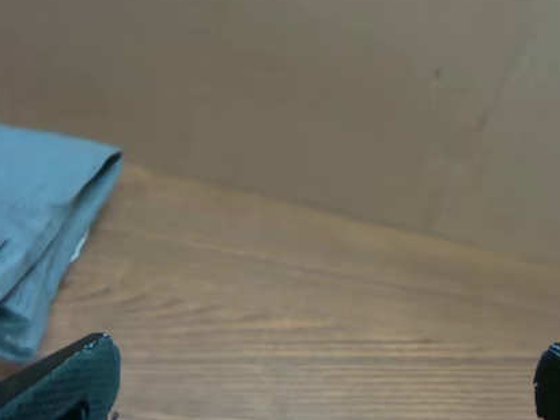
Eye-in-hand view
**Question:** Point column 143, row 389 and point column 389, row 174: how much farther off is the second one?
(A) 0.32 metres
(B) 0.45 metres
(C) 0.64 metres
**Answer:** A

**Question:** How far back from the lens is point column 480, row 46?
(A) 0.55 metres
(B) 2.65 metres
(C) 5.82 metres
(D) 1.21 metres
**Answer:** A

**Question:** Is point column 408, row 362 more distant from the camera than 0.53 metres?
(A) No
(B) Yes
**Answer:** A

